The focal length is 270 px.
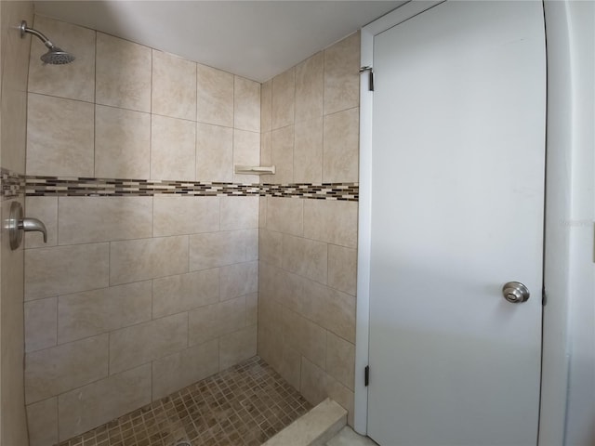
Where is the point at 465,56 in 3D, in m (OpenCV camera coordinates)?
(0.63, -0.62, 1.02)

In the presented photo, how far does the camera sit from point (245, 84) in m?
1.98

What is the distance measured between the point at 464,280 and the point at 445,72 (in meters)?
0.81

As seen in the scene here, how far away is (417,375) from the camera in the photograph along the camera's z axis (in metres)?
1.20

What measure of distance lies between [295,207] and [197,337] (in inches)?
43.1

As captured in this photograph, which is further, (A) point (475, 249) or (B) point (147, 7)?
(B) point (147, 7)

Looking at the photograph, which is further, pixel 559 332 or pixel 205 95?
pixel 205 95

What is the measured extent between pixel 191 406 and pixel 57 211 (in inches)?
52.0

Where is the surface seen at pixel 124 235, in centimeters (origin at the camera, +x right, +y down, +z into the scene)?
(-97, 7, 153)

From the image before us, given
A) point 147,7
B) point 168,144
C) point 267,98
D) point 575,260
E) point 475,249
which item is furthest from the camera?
point 267,98

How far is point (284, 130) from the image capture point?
6.09 feet

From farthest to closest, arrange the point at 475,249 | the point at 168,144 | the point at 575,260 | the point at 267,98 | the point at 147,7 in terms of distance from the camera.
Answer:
1. the point at 267,98
2. the point at 168,144
3. the point at 147,7
4. the point at 475,249
5. the point at 575,260

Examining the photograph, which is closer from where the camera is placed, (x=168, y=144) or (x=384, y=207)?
(x=384, y=207)

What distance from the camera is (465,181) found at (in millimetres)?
1033

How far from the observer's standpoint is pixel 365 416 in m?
1.40

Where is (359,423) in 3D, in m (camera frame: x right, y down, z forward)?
(0.32, 1.04, 1.42)

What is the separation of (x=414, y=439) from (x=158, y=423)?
134 centimetres

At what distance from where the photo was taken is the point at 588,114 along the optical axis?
31.6 inches

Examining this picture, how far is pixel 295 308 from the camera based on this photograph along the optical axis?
1.81 m

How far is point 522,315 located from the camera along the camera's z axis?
0.92m

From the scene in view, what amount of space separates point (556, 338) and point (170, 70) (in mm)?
2180

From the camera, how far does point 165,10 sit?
4.15 ft

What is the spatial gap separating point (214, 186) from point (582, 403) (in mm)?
1935
